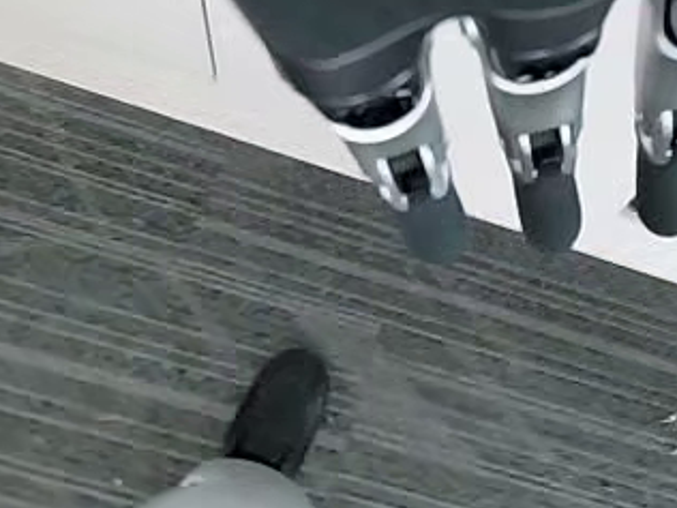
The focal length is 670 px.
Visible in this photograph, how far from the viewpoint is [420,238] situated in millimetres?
141

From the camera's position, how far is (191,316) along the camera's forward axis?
631 mm

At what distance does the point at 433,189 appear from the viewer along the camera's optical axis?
123 millimetres

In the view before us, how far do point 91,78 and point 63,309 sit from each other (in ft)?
0.68

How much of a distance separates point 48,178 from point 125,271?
99mm

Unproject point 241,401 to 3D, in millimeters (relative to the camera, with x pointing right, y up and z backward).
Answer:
(-79, -126, -623)

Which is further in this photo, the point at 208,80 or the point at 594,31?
the point at 208,80

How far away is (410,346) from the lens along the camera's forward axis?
2.107 ft

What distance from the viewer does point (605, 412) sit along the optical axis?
0.65 m

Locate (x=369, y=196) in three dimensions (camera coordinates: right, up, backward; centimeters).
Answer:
(3.1, 5.6, -66.0)

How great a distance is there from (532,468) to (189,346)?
333 mm

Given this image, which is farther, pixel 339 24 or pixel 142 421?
pixel 142 421

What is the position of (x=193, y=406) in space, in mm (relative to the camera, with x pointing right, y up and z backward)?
(-116, -127, -622)

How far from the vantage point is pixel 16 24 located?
62.1 centimetres

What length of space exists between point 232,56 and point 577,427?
46.7 centimetres

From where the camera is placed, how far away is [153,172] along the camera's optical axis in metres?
0.65

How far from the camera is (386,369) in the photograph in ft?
2.09

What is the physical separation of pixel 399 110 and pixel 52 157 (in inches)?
23.54

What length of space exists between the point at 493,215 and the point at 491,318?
106mm

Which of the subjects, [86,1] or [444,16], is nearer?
[444,16]

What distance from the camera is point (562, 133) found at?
0.12 m
